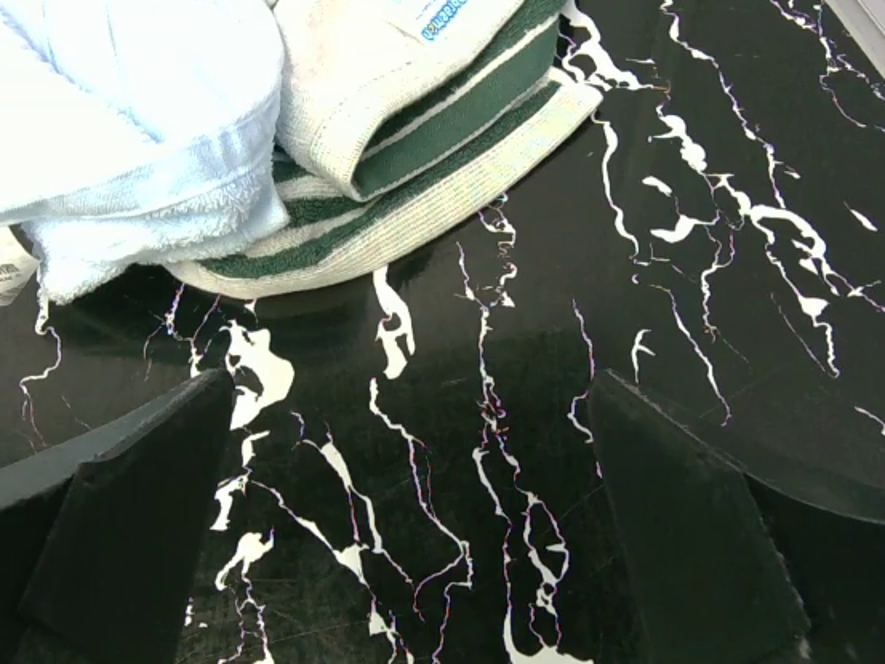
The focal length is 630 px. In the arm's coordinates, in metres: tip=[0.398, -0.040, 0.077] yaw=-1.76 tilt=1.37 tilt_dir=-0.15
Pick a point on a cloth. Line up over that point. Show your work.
Cloth: at (100, 124)
Going straight down, the gripper lands at: (441, 456)
Gap right in the image: about -0.086 m
Gap up in the image: about 0.078 m
Image right, in the arm's axes = (cos(yaw), sin(yaw)) = (cos(-1.76), sin(-1.76)) = (-0.188, -0.982)
Image up, in the arm's axes = (-sin(yaw), cos(yaw)) = (0.982, -0.188)
Move = gap right * image right + gap up * image up = -0.086 * (-0.188, -0.982) + 0.078 * (0.982, -0.188) = (0.093, 0.070) m
New position = tip + move = (0.398, -0.040) + (0.093, 0.070) = (0.491, 0.030) m
Distance to move = sqrt(0.093^2 + 0.070^2) = 0.116 m
Already lined up (within 0.02 m)? 0.116 >= 0.02, so no
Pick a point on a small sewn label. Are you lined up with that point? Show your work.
Small sewn label: at (0, 266)
Going straight down, the gripper lands at: (441, 456)
Gap right in the image: about -0.150 m
Gap up in the image: about 0.063 m
Image right, in the arm's axes = (cos(yaw), sin(yaw)) = (cos(-1.76), sin(-1.76)) = (-0.188, -0.982)
Image up, in the arm's axes = (-sin(yaw), cos(yaw)) = (0.982, -0.188)
Move = gap right * image right + gap up * image up = -0.150 * (-0.188, -0.982) + 0.063 * (0.982, -0.188) = (0.090, 0.135) m
New position = tip + move = (0.398, -0.040) + (0.090, 0.135) = (0.488, 0.095) m
Distance to move = sqrt(0.090^2 + 0.135^2) = 0.162 m
Lined up (within 0.02 m)? 0.162 >= 0.02, so no
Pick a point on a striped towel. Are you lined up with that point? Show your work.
Striped towel: at (420, 108)
Going straight down, the gripper lands at: (441, 456)
Gap right in the image: about -0.001 m
Gap up in the image: about 0.122 m
Image right, in the arm's axes = (cos(yaw), sin(yaw)) = (cos(-1.76), sin(-1.76)) = (-0.188, -0.982)
Image up, in the arm's axes = (-sin(yaw), cos(yaw)) = (0.982, -0.188)
Move = gap right * image right + gap up * image up = -0.001 * (-0.188, -0.982) + 0.122 * (0.982, -0.188) = (0.120, -0.022) m
New position = tip + move = (0.398, -0.040) + (0.120, -0.022) = (0.518, -0.062) m
Distance to move = sqrt(0.120^2 + (-0.022)^2) = 0.122 m
Lined up (within 0.02 m)? 0.122 >= 0.02, so no
